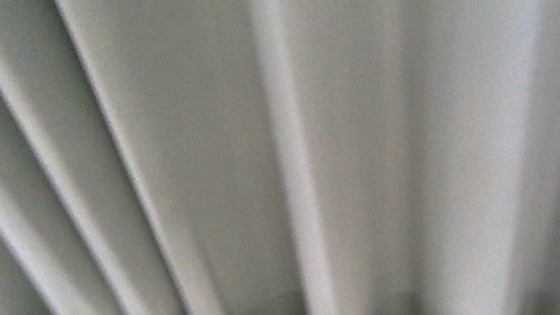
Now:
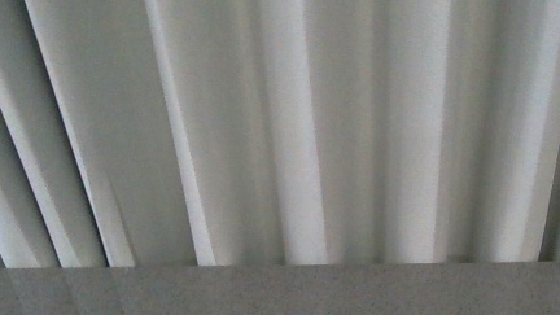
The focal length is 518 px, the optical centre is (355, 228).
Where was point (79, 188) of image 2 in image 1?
[147, 230]
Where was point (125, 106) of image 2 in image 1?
[207, 117]
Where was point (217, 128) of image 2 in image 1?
[349, 152]
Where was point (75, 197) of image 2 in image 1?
[143, 243]
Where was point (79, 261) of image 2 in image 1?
out of view
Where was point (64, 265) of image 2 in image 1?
out of view
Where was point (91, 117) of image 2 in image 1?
[160, 142]
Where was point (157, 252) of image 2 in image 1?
[252, 299]
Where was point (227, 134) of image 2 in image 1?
[361, 155]
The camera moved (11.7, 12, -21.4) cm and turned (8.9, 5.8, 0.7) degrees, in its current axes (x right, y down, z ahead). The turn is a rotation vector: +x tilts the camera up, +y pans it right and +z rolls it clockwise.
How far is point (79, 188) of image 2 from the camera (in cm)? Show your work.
In image 1: (147, 230)
Lens distortion: small
Corrected for the turn = (147, 230) rotated by (-8.9, -5.8, -0.7) degrees = (80, 316)
Disparity in y = 316 - 188 = 128 px
Pixels from centre = 316 - 228 = 88 px
Depth = (focal length * move down - pixels from centre * move ahead) / disparity = (518 * 12 - 88 * (-21.4)) / 128 = (6216 - (-1883.2)) / 128 = 8099.2 / 128 = 63.3 cm
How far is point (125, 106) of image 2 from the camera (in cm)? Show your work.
In image 1: (207, 117)
Lens distortion: small
Corrected for the turn = (207, 117) rotated by (-8.9, -5.8, -0.7) degrees = (151, 199)
Disparity in y = 199 - 106 = 93 px
Pixels from centre = 199 - 228 = -29 px
Depth = (focal length * move down - pixels from centre * move ahead) / disparity = (518 * 12 - (-29) * (-21.4)) / 93 = (6216 - 620.6) / 93 = 5595.4 / 93 = 60.2 cm
